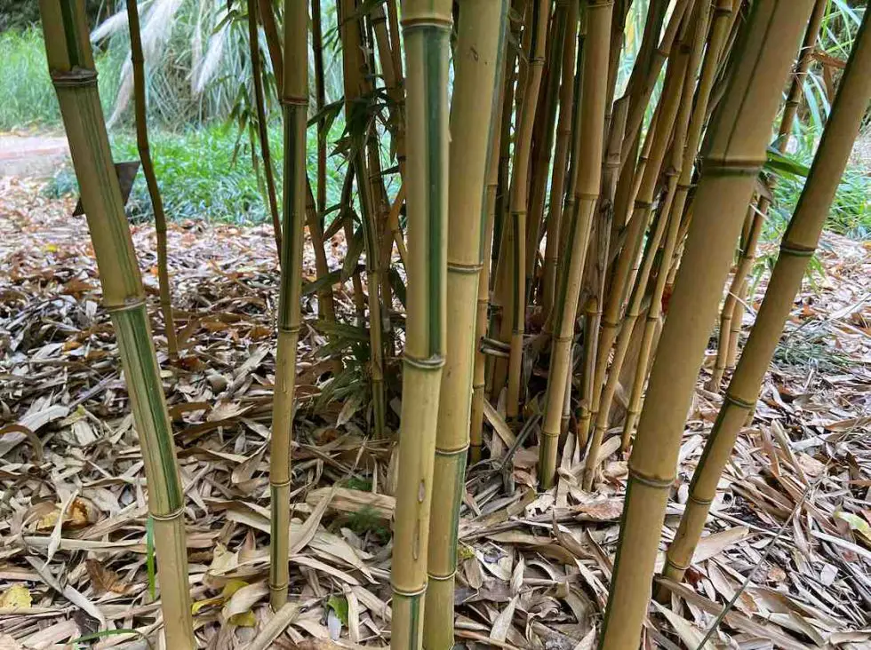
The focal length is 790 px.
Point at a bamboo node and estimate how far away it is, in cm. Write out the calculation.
Pixel: (731, 167)
Opposite edges: (701, 166), (761, 166)
Size in the image = 761 - 701 = 60 px
Physical size: about 5.0 cm
Depth = focal length * physical size / size in the image = 790 * 5.0 / 60 = 65.8 cm
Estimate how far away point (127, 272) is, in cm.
73.9
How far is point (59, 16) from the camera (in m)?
0.68
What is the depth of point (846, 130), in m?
0.78
